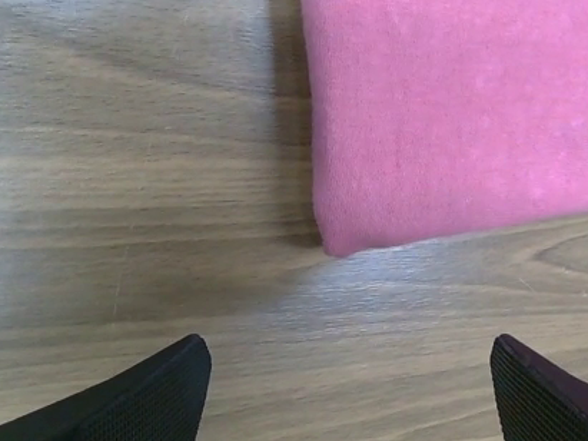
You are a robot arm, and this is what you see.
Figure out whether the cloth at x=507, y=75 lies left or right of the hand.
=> right
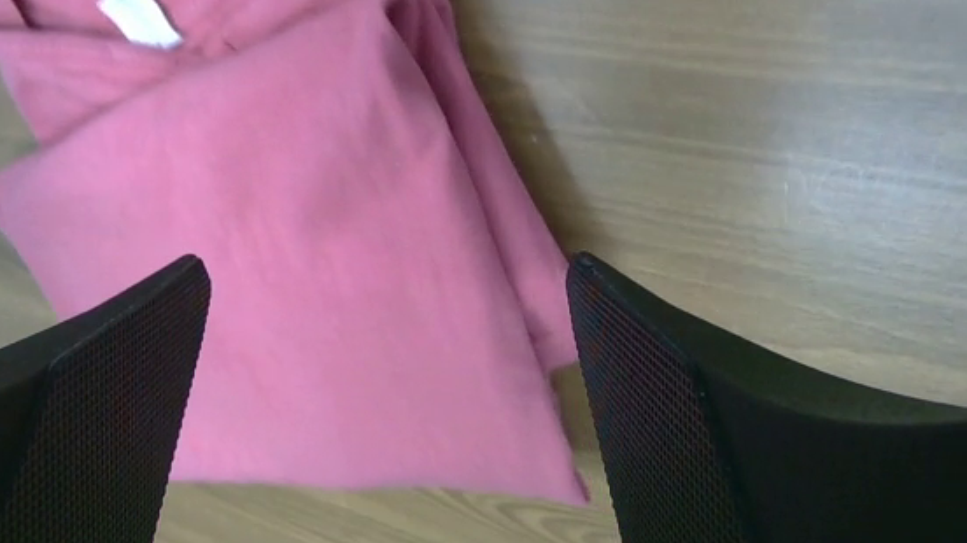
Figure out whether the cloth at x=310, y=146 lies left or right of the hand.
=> left
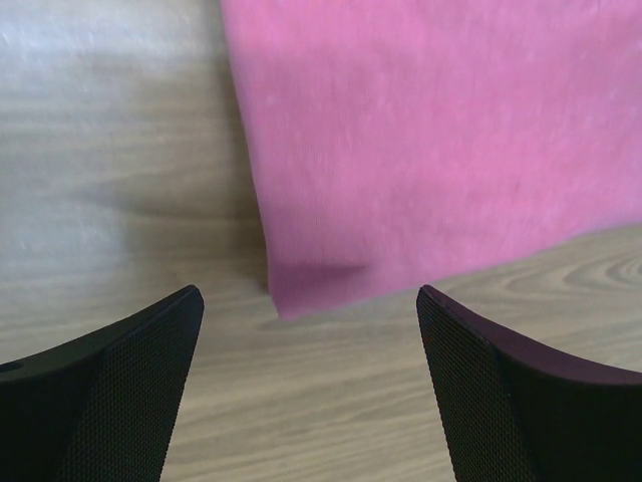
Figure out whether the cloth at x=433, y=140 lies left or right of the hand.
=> right
